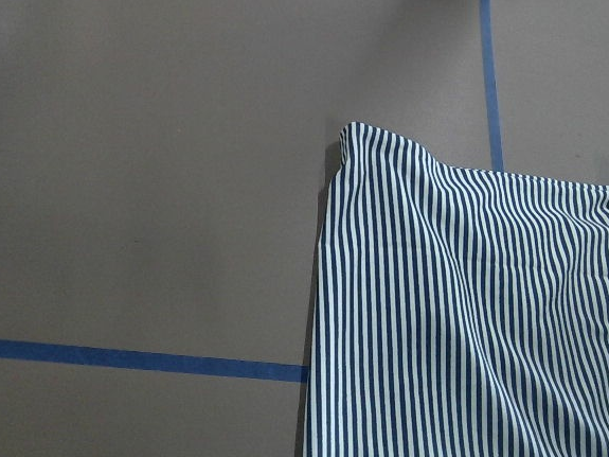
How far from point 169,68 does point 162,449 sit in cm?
25.3

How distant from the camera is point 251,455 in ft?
0.928

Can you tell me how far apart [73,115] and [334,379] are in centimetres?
24.3

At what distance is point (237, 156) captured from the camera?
13.51 inches

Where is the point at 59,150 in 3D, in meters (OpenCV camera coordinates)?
(-0.160, -0.051, 0.319)

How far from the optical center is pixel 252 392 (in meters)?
0.294

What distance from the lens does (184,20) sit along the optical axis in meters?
0.371

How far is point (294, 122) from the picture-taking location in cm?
36.2

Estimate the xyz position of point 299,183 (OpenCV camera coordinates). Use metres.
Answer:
(-0.004, -0.031, 0.346)

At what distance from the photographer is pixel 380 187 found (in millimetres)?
350

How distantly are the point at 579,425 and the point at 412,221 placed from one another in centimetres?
16.6

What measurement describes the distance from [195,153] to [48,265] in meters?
0.117

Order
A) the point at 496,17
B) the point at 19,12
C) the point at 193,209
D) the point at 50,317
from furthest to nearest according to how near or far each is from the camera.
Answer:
the point at 496,17 → the point at 19,12 → the point at 193,209 → the point at 50,317

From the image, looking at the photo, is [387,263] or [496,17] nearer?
[387,263]

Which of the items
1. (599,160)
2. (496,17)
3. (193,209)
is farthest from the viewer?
(496,17)

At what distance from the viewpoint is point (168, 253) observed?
12.25 inches

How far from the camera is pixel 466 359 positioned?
0.314m

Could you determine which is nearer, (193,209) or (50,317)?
(50,317)

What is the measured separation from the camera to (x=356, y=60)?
391 mm

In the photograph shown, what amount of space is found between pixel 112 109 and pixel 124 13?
0.083 metres

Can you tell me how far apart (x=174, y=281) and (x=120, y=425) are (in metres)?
0.086

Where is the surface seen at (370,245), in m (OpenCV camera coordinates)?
(0.045, 0.012, 0.339)

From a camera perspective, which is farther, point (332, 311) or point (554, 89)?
point (554, 89)
